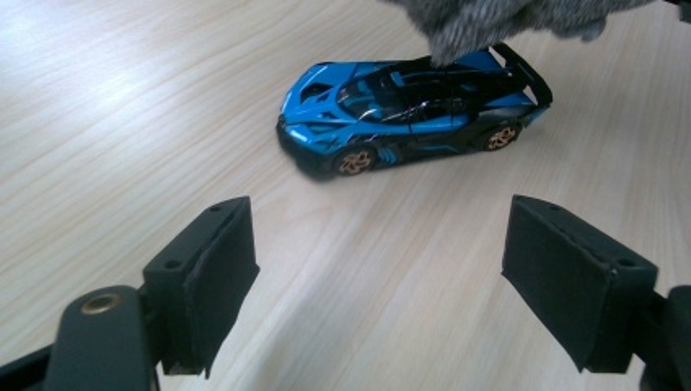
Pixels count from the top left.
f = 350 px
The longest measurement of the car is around 154 millimeters.
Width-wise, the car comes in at 55 millimeters.
